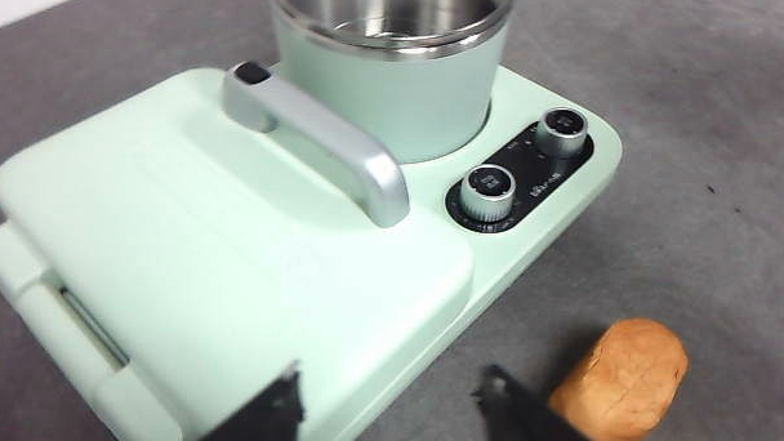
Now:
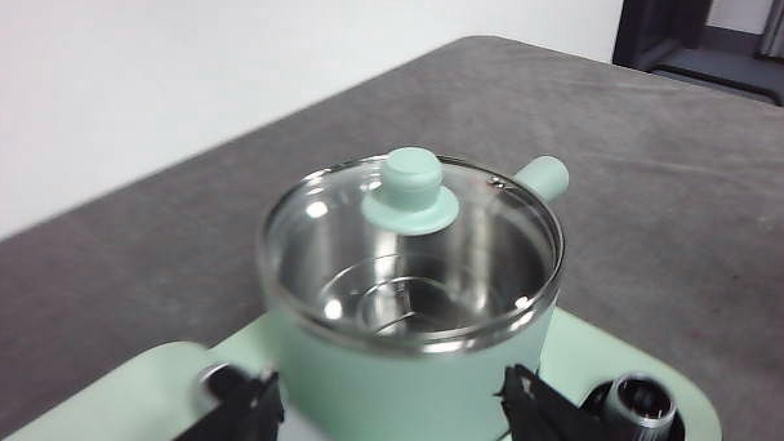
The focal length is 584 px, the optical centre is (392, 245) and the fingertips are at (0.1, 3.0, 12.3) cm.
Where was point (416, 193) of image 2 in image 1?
out of view
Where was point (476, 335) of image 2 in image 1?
[438, 44]
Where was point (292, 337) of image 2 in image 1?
[302, 50]
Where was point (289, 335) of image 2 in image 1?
[300, 49]
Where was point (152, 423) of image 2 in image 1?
[195, 112]
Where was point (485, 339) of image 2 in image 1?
[445, 48]
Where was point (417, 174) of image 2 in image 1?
out of view
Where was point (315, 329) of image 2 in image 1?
[319, 39]
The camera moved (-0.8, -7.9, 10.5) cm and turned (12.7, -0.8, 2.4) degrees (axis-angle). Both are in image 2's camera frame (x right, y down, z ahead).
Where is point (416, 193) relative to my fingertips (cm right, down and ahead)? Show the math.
Match in image 1: out of view, so can't triangulate
Estimated depth ≈ 28.2 cm
Right of the camera = (x − centre x) × depth ÷ focal length = (416 − 392) × 28.2 ÷ 584 = 1.2 cm
Down from the camera = (y − centre y) × depth ÷ focal length = (193 − 245) × 28.2 ÷ 584 = -2.5 cm
Offset = (right, down, depth) − fingertips = (1.2, -2.5, 28.2) − (0.1, 3.0, 12.3) = (1.1, -5.5, 15.9) cm
Between the fingers? no
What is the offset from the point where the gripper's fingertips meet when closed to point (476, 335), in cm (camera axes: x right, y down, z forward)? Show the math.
Match in image 1: (438, 44)
Lens distortion: small
Without the rotation = (438, 44) rotated by (-12.7, 0.8, -2.4) degrees = (438, 179)
Parallax in y = 179 − 335 = -156 px
Pixels from centre = 179 − 245 = -66 px
Depth = (focal length × move down − pixels from centre × move ahead) ÷ parallax = (584 × (-7.9) − (-66) × 10.5) ÷ (-156) = (-4613.6 − (-693)) ÷ (-156) = -3920.6 ÷ (-156) = 25.1 cm
Right of the camera = (x − centre x) × depth ÷ focal length = (476 − 392) × 25.1 ÷ 584 = 3.6 cm
Down from the camera = (y − centre y) × depth ÷ focal length = (335 − 245) × 25.1 ÷ 584 = 3.9 cm
Offset = (right, down, depth) − fingertips = (3.6, 3.9, 25.1) − (0.1, 3.0, 12.3) = (3.5, 0.9, 12.8) cm
Between the fingers? no
